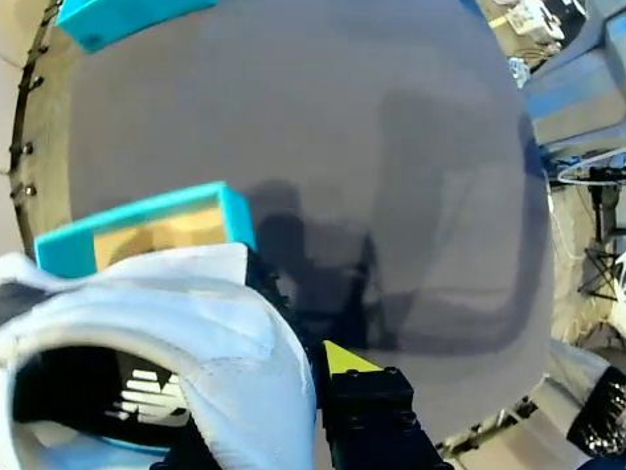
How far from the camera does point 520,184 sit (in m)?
0.461

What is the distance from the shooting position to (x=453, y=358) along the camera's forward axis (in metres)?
0.455

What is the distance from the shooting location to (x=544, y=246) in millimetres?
473

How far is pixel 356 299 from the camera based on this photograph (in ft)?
1.410

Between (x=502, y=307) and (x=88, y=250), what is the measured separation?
0.779 meters

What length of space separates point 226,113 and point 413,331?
1.565ft

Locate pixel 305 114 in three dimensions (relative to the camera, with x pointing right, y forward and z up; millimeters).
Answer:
(-12, 413, 190)

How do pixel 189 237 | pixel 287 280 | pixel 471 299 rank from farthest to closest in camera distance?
pixel 471 299
pixel 287 280
pixel 189 237

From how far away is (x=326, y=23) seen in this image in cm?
41.1

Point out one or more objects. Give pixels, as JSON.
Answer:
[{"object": "shoe", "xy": [193, 354]}]

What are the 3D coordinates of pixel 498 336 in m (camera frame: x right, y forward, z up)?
(0.391, 0.466, -0.212)

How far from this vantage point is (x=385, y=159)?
42.8 cm

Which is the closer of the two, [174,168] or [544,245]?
[174,168]

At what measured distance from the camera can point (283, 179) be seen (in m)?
0.413

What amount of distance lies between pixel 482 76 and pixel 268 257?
1.877 ft

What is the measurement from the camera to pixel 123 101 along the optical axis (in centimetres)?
37.8

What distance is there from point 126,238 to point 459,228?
562mm

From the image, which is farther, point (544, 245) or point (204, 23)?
point (544, 245)
